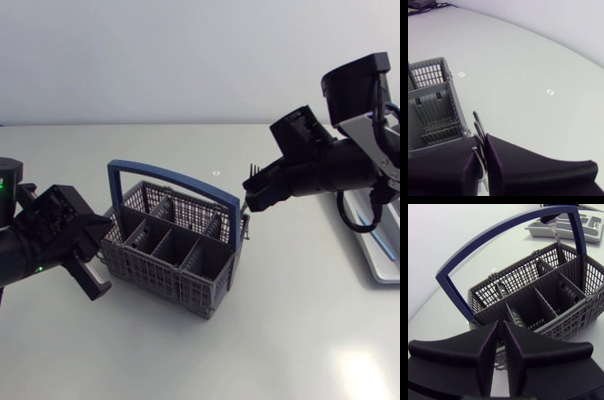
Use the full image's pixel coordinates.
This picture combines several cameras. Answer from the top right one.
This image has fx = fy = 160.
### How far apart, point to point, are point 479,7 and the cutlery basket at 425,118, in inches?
26.7 in.

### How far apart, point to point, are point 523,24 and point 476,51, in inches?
11.3 in.

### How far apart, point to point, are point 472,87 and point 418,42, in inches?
13.1 in.

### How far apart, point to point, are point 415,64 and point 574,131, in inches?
13.8 in.

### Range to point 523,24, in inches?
25.0 in.

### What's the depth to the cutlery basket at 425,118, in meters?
0.259 m.

